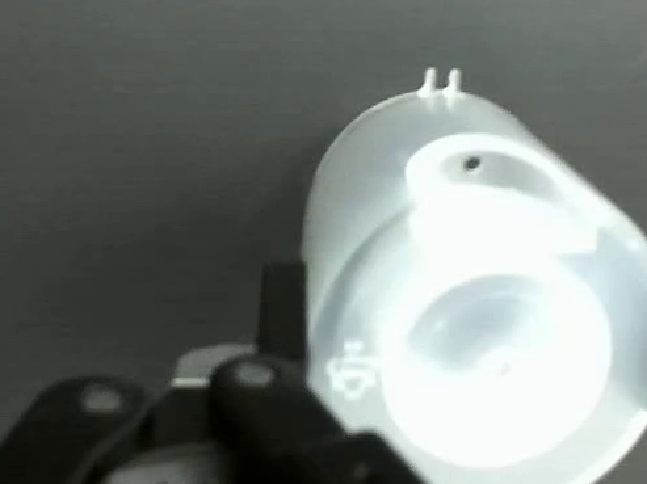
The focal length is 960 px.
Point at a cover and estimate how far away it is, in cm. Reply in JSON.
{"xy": [499, 443], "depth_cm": 15.4}
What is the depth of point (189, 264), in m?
0.216
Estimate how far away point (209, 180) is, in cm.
21.1
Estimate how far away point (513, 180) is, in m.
0.159
